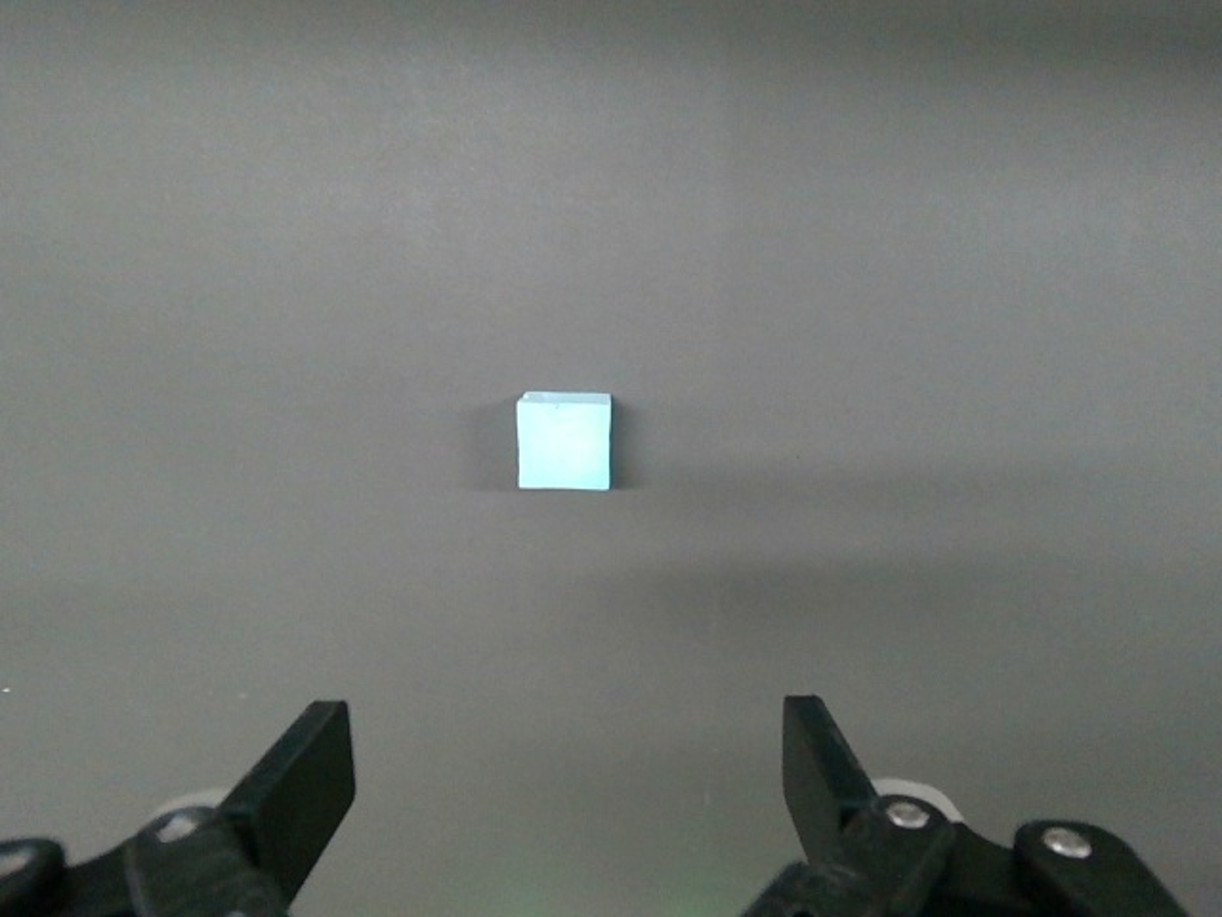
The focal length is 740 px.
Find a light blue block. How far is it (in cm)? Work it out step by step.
Position in the image: (562, 425)
Opposite edges: (518, 441), (610, 441)
Span in the image = 610 - 518 = 92 px
Physical span ~ 6.1 cm
Distance = focal length * physical span / span in the image = 740 * 6.1 / 92 = 49.1 cm
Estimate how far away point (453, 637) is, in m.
0.585
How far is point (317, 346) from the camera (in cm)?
53.5
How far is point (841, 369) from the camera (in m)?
0.543
